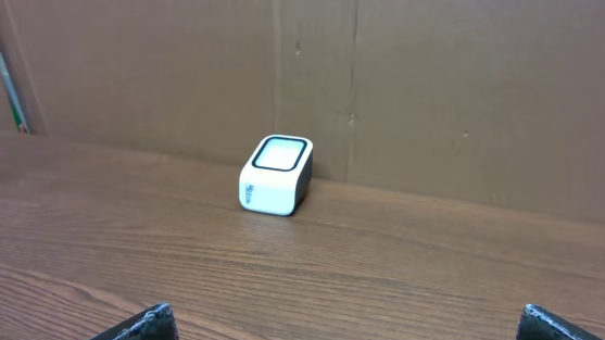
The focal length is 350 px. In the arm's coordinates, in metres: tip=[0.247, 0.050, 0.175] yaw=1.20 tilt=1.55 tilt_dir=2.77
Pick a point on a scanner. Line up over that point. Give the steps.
Scanner: pixel (276, 175)
Where the gripper would land: below the picture
Gap right in the picture ~ -0.098 m
Gap up in the picture ~ 0.412 m
Picture right, in the arm's axes = (cos(yaw), sin(yaw)) = (cos(1.20), sin(1.20)) = (0.362, 0.932)
Picture up, in the arm's axes = (-sin(yaw), cos(yaw)) = (-0.932, 0.362)
Move = gap right * picture right + gap up * picture up = -0.098 * (0.362, 0.932) + 0.412 * (-0.932, 0.362) = (-0.419, 0.058) m
Goal = tip + move = (0.247, 0.050) + (-0.419, 0.058) = (-0.172, 0.108) m
Distance to move = sqrt((-0.419)**2 + 0.058**2) = 0.423 m
Already lined up (within 0.02 m)? 0.423 >= 0.02, so no
